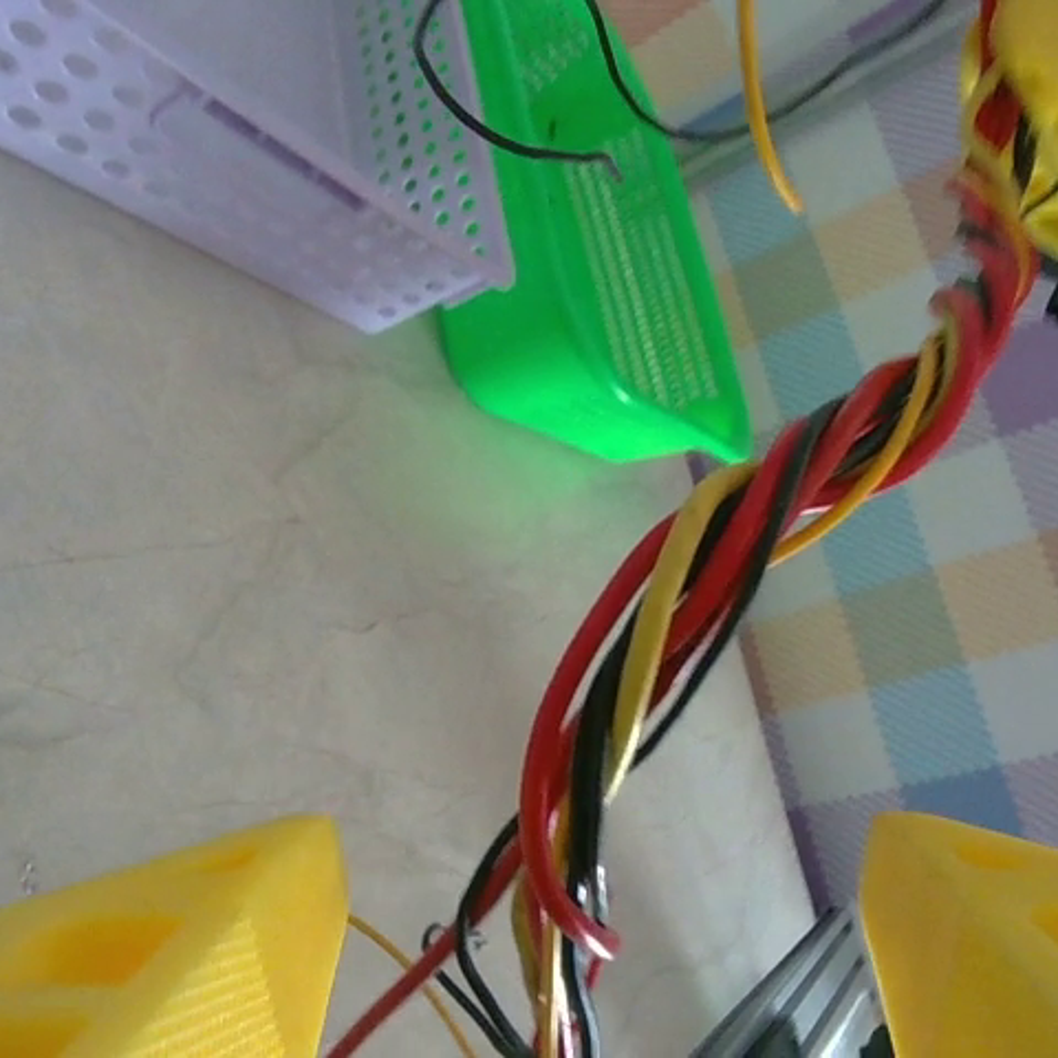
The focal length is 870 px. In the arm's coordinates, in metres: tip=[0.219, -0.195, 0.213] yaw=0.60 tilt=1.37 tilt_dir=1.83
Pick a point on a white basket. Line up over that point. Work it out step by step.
White basket: at (272, 131)
Where the gripper would land: (551, 871)
Error right in the image ≈ -0.029 m
Error up in the image ≈ 0.249 m
Image right, in the arm's axes = (cos(yaw), sin(yaw)) = (cos(0.60), sin(0.60)) = (0.825, 0.565)
Image up, in the arm's axes = (-sin(yaw), cos(yaw)) = (-0.565, 0.825)
Move = error right × image right + error up × image up = -0.029 × (0.825, 0.565) + 0.249 × (-0.565, 0.825) = (-0.165, 0.189) m
New position = tip + move = (0.219, -0.195) + (-0.165, 0.189) = (0.054, -0.006) m
Length of the move = √((-0.165)² + 0.189²) = 0.251 m
Lined up before moving (within 0.02 m)? 0.251 ≥ 0.02, so no
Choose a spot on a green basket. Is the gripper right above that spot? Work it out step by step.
Green basket: at (600, 353)
Where the gripper would land: (551, 871)
Error right in the image ≈ 0.142 m
Error up in the image ≈ 0.306 m
Image right, in the arm's axes = (cos(yaw), sin(yaw)) = (cos(0.60), sin(0.60)) = (0.825, 0.565)
Image up, in the arm's axes = (-sin(yaw), cos(yaw)) = (-0.565, 0.825)
Move = error right × image right + error up × image up = 0.142 × (0.825, 0.565) + 0.306 × (-0.565, 0.825) = (-0.056, 0.333) m
New position = tip + move = (0.219, -0.195) + (-0.056, 0.333) = (0.163, 0.138) m
Length of the move = √((-0.056)² + 0.333²) = 0.338 m
Lined up (within 0.02 m)? 0.338 ≥ 0.02, so no
